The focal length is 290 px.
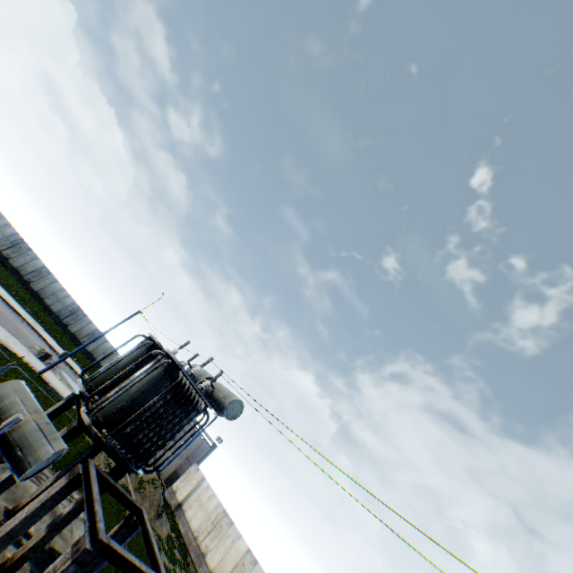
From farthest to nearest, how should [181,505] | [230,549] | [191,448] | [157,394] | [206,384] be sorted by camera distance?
[191,448], [181,505], [230,549], [206,384], [157,394]

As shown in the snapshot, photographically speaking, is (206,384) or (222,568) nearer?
(206,384)

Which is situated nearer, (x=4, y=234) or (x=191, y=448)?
(x=191, y=448)

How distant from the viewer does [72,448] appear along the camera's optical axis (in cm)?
1574

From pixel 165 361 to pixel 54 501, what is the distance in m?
3.87

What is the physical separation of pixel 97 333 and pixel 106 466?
30.1 metres

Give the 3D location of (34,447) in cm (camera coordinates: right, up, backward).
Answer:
(-466, -297, -530)

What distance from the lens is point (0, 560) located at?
26.5ft

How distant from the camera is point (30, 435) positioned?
17.6 ft

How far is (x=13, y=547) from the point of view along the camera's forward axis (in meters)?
8.75

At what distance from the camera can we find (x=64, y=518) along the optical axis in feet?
27.7

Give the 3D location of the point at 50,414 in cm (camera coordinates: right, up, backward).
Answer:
(-799, -432, -970)

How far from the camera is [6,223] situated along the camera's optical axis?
1420 inches

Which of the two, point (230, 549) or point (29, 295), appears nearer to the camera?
point (230, 549)

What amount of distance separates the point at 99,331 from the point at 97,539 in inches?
1795

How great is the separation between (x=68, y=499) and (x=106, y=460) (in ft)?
22.0

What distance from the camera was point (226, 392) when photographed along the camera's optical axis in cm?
1101

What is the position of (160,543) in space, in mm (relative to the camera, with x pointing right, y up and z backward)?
(-8459, -17249, -19266)

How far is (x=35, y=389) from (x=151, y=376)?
543 inches

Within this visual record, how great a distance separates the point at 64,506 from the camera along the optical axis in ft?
40.8

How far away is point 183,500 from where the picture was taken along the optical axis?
87.6ft

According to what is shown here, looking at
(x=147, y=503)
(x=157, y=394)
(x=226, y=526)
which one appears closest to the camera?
(x=157, y=394)

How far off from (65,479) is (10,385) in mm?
2663
